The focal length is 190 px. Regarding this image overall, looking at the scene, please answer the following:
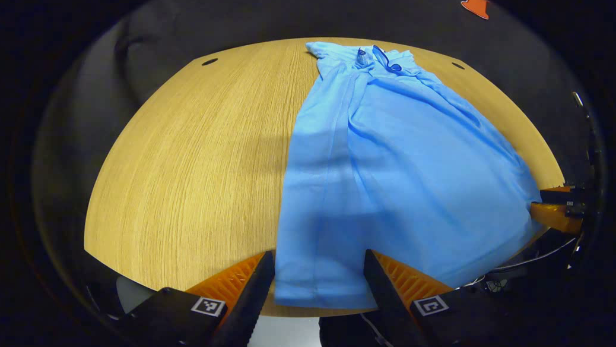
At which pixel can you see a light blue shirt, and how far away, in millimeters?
[396, 173], 175 millimeters

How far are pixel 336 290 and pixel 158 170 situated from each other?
0.904 feet

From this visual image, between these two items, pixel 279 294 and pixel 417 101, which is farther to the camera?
pixel 417 101

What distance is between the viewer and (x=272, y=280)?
126 millimetres

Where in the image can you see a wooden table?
[188,161]

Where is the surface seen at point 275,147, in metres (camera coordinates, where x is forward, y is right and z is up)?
(0.211, -0.037, 0.034)

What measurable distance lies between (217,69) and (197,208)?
437 mm

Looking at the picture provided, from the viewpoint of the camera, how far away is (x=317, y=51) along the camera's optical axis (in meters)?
0.36

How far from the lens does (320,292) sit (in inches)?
4.77

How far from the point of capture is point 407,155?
186mm

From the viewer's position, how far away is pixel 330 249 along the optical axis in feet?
0.46

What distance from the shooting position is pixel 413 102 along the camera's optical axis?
0.24 m

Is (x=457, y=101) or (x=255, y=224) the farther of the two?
(x=457, y=101)

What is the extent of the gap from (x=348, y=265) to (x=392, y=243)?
0.04m

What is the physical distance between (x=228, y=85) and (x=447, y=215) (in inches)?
16.65

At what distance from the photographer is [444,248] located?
12.7 centimetres

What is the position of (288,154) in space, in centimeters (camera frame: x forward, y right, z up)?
(20.4, -2.2, 2.4)

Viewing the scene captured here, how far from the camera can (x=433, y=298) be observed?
0.06 meters
